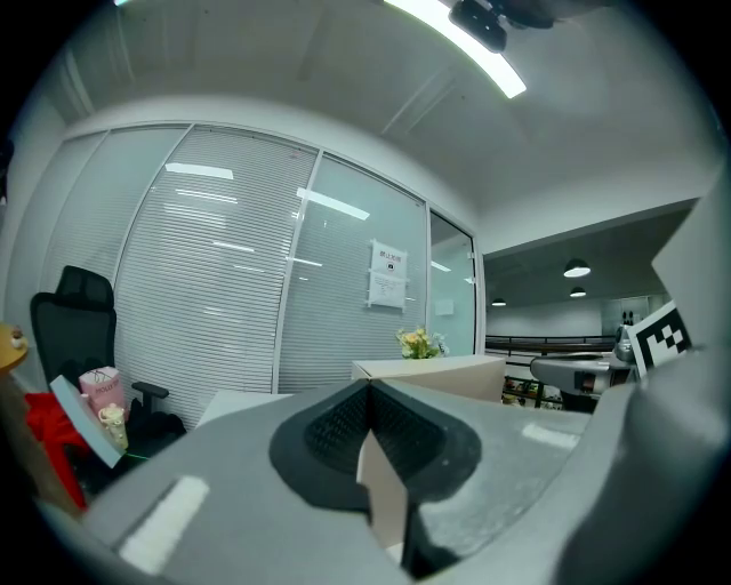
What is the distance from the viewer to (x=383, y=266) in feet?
3.954

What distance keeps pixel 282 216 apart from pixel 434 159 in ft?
6.428

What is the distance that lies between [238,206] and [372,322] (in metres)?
1.106

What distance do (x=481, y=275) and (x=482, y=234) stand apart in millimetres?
578

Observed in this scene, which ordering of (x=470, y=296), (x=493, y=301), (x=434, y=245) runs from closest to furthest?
1. (x=434, y=245)
2. (x=470, y=296)
3. (x=493, y=301)

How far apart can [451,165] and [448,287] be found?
1736 mm

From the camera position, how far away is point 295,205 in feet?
3.157

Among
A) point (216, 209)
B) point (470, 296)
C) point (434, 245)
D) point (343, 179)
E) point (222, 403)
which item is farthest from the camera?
point (470, 296)

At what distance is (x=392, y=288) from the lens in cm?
122.1

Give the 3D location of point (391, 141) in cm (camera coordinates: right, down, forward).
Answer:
(24.9, -158.9, 142.3)

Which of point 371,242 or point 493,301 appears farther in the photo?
point 493,301

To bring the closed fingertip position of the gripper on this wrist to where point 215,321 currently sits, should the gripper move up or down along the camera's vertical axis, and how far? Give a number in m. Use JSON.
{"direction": "down", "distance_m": 0.084}

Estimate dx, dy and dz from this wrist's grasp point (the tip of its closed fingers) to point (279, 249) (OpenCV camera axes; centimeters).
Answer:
(-50.6, -31.0, 79.1)

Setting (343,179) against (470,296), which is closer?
(343,179)

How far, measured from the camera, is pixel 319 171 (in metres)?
1.057

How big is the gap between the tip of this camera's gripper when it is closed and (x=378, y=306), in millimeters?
1058

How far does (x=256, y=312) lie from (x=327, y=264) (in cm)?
48.9

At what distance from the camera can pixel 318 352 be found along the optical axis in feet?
3.120

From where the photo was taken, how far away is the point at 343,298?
3.469 feet

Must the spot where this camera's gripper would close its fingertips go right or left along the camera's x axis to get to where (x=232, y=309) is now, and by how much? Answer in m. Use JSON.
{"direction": "left", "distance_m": 0.703}

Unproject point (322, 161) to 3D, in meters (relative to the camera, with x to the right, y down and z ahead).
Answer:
(-0.330, -0.992, 1.076)

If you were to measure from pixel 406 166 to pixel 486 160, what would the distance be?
4.459 feet

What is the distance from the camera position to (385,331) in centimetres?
117.1

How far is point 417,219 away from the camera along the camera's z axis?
1446 millimetres

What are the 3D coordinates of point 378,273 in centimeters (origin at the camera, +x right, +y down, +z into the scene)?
(8.0, -14.6, 118.0)

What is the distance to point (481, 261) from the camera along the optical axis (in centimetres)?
190.4

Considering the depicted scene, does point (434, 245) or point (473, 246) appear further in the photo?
point (473, 246)
